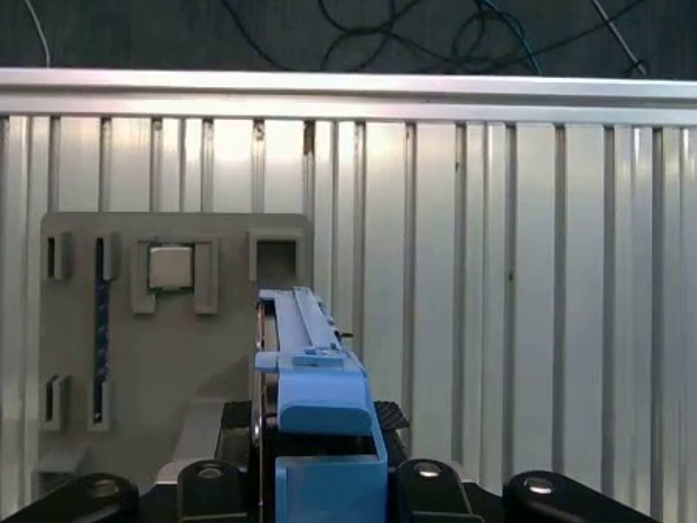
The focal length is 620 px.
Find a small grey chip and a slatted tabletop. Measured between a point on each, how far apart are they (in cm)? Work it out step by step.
Small grey chip: pixel (168, 270), depth ≈ 46.4 cm
Slatted tabletop: pixel (549, 282), depth ≈ 48.8 cm
Gap across the image ≈ 29.9 cm
Depth gap = 48.8 − 46.4 = 2.4 cm
Total distance = √(gap across the image² + depth gap²) = √(29.9² + 2.4²) = 30.0 cm
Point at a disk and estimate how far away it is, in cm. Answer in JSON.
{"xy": [308, 380], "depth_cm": 13.0}
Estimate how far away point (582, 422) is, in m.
0.48
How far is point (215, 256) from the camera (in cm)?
46.8
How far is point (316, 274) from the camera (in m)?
0.48
